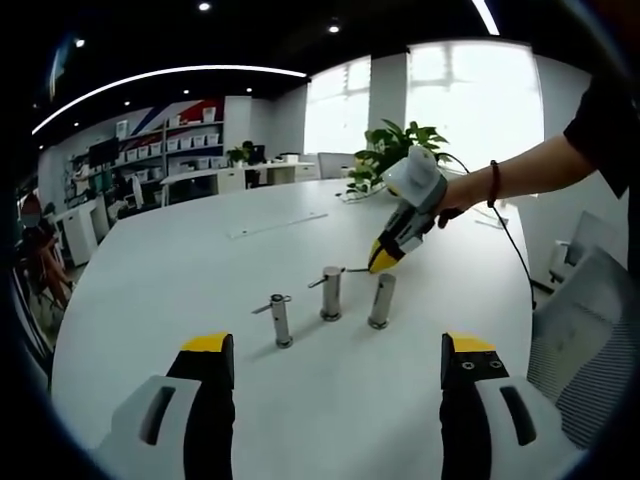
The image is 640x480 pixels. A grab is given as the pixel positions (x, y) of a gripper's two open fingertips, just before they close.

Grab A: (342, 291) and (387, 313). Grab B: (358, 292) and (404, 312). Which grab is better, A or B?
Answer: B

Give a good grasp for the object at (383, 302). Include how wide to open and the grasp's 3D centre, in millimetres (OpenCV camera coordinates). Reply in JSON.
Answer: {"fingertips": [[361, 298], [403, 304]], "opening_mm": 48, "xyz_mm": [55, 64, 223]}

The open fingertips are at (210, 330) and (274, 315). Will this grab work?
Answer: No

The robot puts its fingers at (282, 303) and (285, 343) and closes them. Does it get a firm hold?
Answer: Yes

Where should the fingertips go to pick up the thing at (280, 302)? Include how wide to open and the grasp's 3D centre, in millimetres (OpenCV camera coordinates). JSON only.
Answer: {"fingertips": [[238, 327], [311, 316]], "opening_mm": 74, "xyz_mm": [-55, 77, 189]}

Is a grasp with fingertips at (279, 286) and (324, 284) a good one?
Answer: No

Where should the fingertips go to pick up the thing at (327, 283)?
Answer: [[301, 292], [352, 296]]

